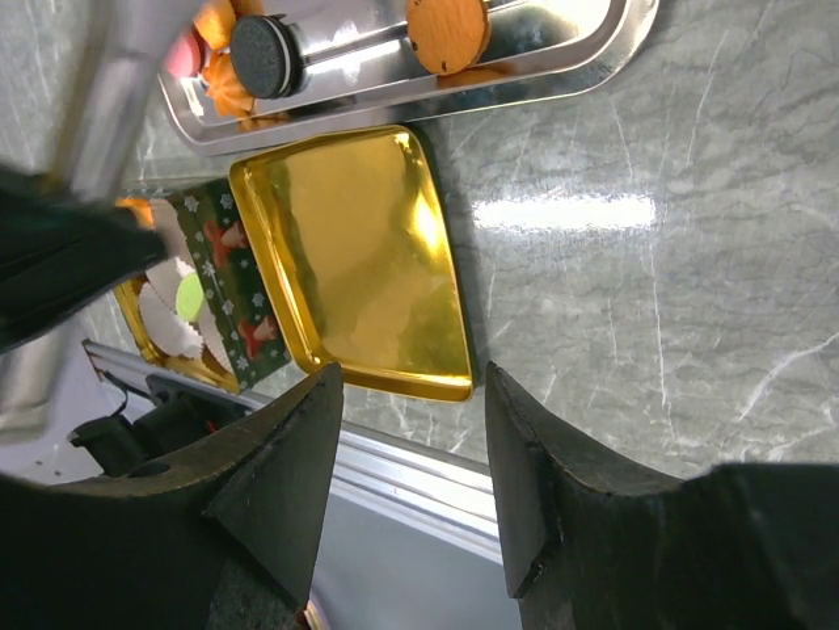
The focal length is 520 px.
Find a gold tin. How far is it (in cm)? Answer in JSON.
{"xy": [342, 213], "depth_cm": 34.0}
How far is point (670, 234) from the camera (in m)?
0.23
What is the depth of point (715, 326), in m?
0.24
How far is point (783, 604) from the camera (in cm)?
2.9
